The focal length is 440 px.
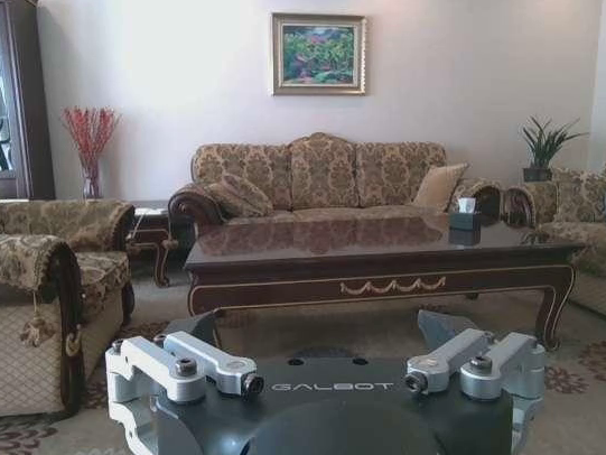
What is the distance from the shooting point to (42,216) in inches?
81.43

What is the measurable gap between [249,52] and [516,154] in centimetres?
245.4

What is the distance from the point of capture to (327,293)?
1725 millimetres

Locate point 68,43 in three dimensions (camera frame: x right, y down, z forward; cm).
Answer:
(-174.2, -137.2, 318.5)

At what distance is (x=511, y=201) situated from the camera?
287.2 cm

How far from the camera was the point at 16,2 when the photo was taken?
2.812 m

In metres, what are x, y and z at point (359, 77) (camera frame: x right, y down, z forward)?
(0.451, -1.211, 3.537)

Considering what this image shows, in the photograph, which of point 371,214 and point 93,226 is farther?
point 371,214

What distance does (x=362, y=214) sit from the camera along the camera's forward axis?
10.284ft

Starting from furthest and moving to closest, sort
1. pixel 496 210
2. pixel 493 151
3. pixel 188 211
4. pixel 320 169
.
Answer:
pixel 493 151 > pixel 320 169 > pixel 496 210 > pixel 188 211

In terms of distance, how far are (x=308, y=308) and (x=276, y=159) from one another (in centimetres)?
129.7

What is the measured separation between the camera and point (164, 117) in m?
3.384

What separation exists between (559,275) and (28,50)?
3.478 metres

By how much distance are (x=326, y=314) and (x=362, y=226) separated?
514mm

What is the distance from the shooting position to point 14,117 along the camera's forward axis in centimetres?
286.1

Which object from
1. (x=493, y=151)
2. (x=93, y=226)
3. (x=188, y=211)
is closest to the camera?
(x=93, y=226)

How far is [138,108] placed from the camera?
131.63 inches

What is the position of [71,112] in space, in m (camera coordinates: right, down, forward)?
(-1.652, -0.819, 3.065)

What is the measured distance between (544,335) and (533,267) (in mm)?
321

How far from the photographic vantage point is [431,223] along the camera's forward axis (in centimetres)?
233.4

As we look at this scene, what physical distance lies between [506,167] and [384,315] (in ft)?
7.399

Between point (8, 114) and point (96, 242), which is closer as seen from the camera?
point (96, 242)

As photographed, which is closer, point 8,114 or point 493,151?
point 8,114
